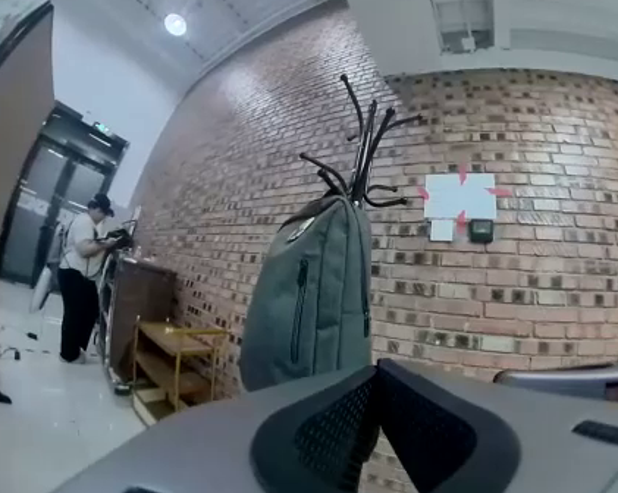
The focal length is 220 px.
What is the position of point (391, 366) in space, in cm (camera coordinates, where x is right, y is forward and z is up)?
(3.6, 9.0, -5.7)

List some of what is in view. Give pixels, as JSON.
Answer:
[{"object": "person", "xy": [85, 272]}]

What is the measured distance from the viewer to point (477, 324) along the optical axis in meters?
0.572

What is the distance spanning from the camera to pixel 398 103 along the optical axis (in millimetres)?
1041

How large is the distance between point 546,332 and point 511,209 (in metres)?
0.471

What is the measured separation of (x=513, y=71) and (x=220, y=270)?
211.6 centimetres

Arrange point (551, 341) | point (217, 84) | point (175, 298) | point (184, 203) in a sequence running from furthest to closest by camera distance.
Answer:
point (217, 84), point (184, 203), point (175, 298), point (551, 341)

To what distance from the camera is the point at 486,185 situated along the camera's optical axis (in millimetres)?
668

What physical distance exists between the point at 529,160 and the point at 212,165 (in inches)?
92.26

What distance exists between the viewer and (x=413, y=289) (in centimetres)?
74.6

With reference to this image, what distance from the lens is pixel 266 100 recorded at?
6.241 ft

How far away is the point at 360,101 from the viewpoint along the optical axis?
1.208 meters

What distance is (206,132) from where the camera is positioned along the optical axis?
2.510 meters

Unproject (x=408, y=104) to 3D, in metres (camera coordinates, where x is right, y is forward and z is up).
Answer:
(0.493, 0.999, 0.783)

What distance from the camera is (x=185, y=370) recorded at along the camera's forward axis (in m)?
1.255

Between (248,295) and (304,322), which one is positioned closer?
(304,322)

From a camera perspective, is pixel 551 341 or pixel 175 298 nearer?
pixel 551 341

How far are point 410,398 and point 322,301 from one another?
0.263m
